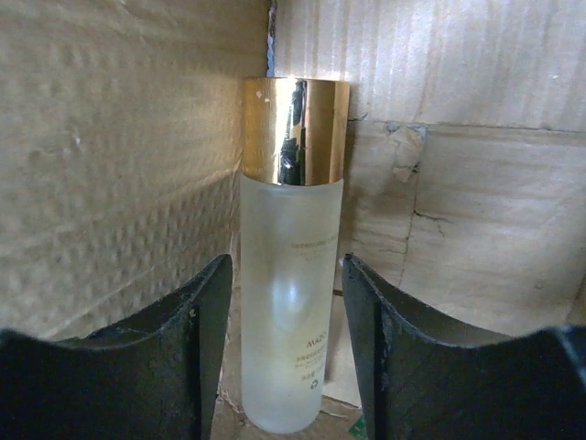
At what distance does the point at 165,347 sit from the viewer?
0.071m

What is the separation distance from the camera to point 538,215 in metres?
0.162

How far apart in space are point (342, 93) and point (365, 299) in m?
0.085

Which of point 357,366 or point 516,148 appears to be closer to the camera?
point 357,366

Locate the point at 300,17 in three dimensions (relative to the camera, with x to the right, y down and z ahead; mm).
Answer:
(4, -95, 168)

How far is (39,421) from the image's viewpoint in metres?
0.041

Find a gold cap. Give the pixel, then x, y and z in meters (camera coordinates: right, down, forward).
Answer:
[294,130], at (0.001, -0.035, 0.141)

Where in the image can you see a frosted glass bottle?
(291,303)

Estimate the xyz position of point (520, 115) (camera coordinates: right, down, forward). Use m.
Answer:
(0.098, -0.044, 0.151)

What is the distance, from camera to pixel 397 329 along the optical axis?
0.077m

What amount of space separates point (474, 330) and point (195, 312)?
0.217ft

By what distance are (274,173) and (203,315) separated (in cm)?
6.8

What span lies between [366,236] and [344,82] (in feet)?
0.275

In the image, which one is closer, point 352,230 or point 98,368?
point 98,368

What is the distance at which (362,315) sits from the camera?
11.0 cm

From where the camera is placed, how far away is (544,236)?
164mm

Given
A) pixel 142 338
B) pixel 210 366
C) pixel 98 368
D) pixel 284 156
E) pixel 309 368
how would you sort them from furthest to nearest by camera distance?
pixel 309 368
pixel 284 156
pixel 210 366
pixel 142 338
pixel 98 368

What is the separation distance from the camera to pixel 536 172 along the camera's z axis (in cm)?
15.7

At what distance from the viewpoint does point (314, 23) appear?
167 mm
